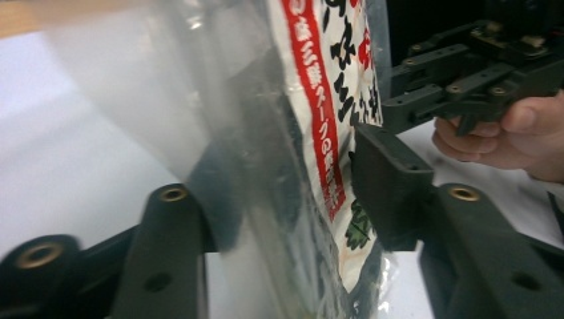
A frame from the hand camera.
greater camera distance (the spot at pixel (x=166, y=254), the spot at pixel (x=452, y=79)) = the spot at pixel (x=452, y=79)
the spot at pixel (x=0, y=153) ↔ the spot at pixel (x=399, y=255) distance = 26.1 cm
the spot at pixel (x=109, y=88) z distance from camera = 22.1 cm
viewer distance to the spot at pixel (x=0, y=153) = 16.7 cm
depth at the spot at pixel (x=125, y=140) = 20.0 cm
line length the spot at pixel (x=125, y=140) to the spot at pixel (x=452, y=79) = 24.1 cm
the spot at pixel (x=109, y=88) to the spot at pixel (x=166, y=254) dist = 20.9 cm
